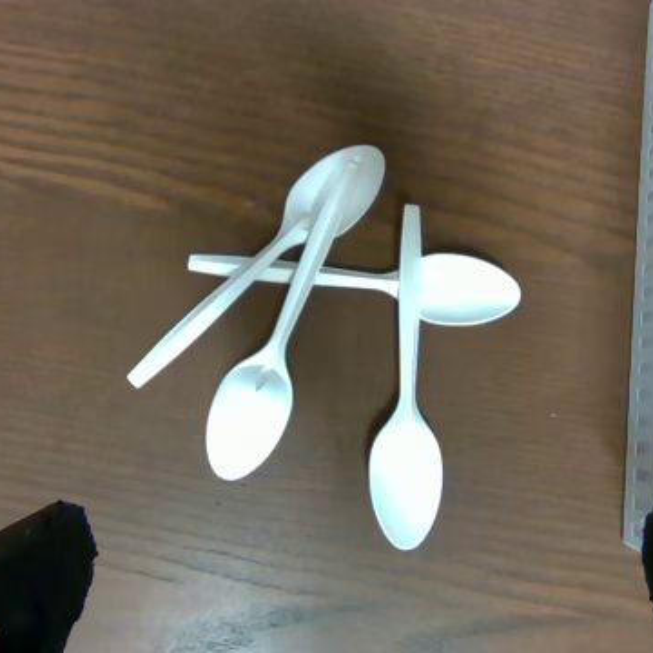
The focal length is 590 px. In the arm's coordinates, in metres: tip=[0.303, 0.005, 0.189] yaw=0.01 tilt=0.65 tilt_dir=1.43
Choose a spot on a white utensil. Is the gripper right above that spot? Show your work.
White utensil: at (327, 178)
Where the gripper would land: (309, 470)
Gap right in the picture ≈ 0.004 m
Gap up in the picture ≈ 0.146 m
Picture right, in the arm's axes = (cos(yaw), sin(yaw)) = (cos(0.01), sin(0.01)) = (1.000, 0.010)
Picture up, in the arm's axes = (-sin(yaw), cos(yaw)) = (-0.010, 1.000)
Move = gap right × picture right + gap up × picture up = 0.004 × (1.000, 0.010) + 0.146 × (-0.010, 1.000) = (0.003, 0.146) m
New position = tip + move = (0.303, 0.005) + (0.003, 0.146) = (0.306, 0.151) m
Distance to move = √(0.003² + 0.146²) = 0.146 m
Lined up (within 0.02 m)? 0.146 ≥ 0.02, so no
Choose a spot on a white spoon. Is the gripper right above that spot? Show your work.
White spoon: at (403, 454)
Where the gripper would land: (309, 470)
Gap right in the picture ≈ 0.044 m
Gap up in the picture ≈ 0.009 m
Picture right, in the arm's axes = (cos(yaw), sin(yaw)) = (cos(0.01), sin(0.01)) = (1.000, 0.010)
Picture up, in the arm's axes = (-sin(yaw), cos(yaw)) = (-0.010, 1.000)
Move = gap right × picture right + gap up × picture up = 0.044 × (1.000, 0.010) + 0.009 × (-0.010, 1.000) = (0.044, 0.009) m
New position = tip + move = (0.303, 0.005) + (0.044, 0.009) = (0.347, 0.014) m
Distance to move = √(0.044² + 0.009²) = 0.045 m
Lined up (within 0.02 m)? 0.045 ≥ 0.02, so no
